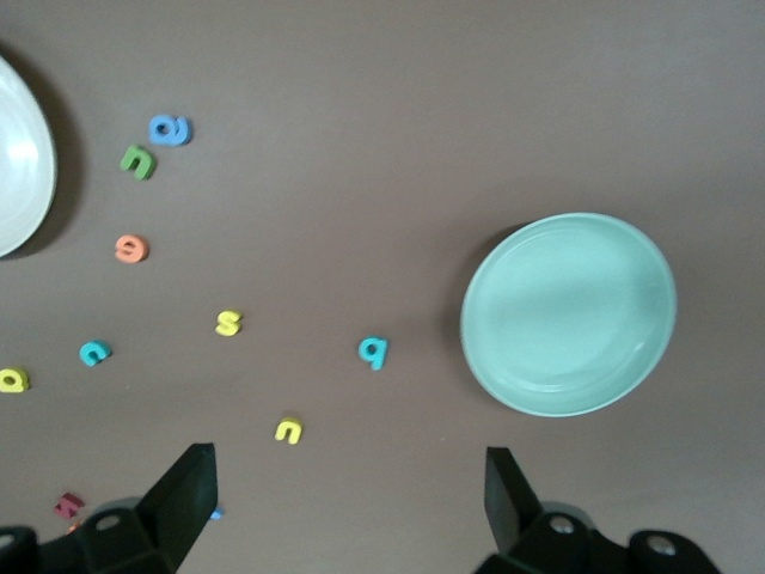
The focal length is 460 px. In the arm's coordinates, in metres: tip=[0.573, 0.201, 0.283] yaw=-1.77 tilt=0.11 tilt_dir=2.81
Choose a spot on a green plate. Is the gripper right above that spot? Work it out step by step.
Green plate: pixel (569, 307)
Where the gripper would land: (375, 283)
Offset right in the picture ~ 0.187 m
Offset up in the picture ~ -0.026 m
Picture right, in the arm's axes = (cos(yaw), sin(yaw)) = (cos(-1.77), sin(-1.77)) = (-0.198, -0.980)
Picture up, in the arm's axes = (-sin(yaw), cos(yaw)) = (0.980, -0.198)
Move = offset right * picture right + offset up * picture up = 0.187 * (-0.198, -0.980) + (-0.026) * (0.980, -0.198) = (-0.063, -0.178) m
Goal = tip + move = (0.573, 0.201) + (-0.063, -0.178) = (0.510, 0.023) m
Length of the move = sqrt((-0.063)**2 + (-0.178)**2) = 0.189 m
Lined up (within 0.02 m)? 0.189 >= 0.02, so no
